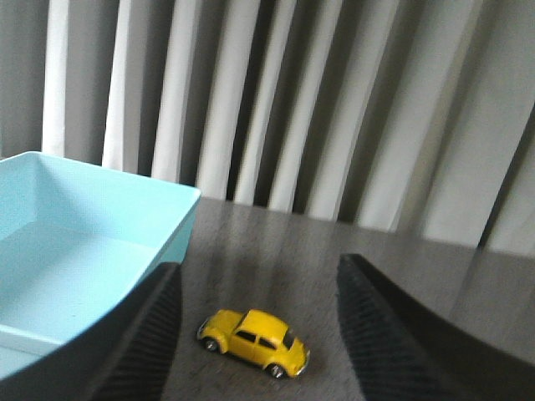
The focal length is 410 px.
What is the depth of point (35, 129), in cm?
82.4
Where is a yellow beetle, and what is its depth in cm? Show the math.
Location: (255, 336)
Endpoints: (207, 319), (307, 360)
Size in pixels = sqrt((307 - 207)^2 + (360 - 319)^2) = 108 px
Real size: about 11.0 cm
Depth = focal length * real size / size in pixels = 410 * 11.0 / 108 = 41.8 cm
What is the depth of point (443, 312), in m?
0.568
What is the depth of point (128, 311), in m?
0.086
